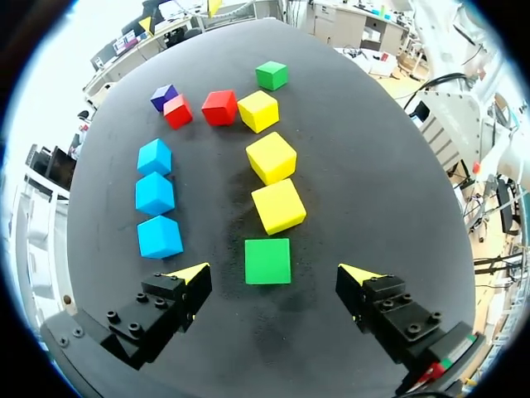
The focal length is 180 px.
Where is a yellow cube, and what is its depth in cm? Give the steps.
Location: (278, 203)
Edges: (259, 214), (299, 198)
Size in the image = sqrt((299 - 259)^2 + (214 - 198)^2) = 43 px
True size: about 3.0 cm
Distance = focal length * true size / size in the image = 180 * 3.0 / 43 = 12.6 cm
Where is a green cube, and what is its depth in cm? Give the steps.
Location: (267, 257)
Edges: (245, 261), (289, 261)
Size in the image = 289 - 245 = 44 px
True size: about 2.9 cm
Distance = focal length * true size / size in the image = 180 * 2.9 / 44 = 11.9 cm
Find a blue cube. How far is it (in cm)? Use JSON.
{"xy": [159, 234], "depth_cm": 11.9}
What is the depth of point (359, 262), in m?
0.132
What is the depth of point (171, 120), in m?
0.177
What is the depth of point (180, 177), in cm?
16.8
